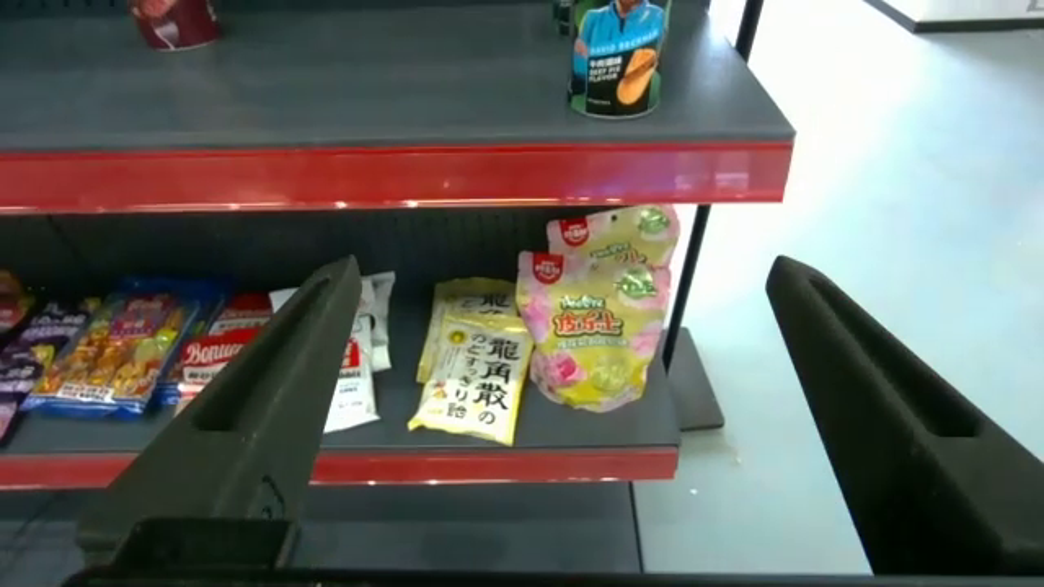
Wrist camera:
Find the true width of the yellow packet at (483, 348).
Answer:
11.9 centimeters
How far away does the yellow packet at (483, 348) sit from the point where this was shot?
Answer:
74.1 centimeters
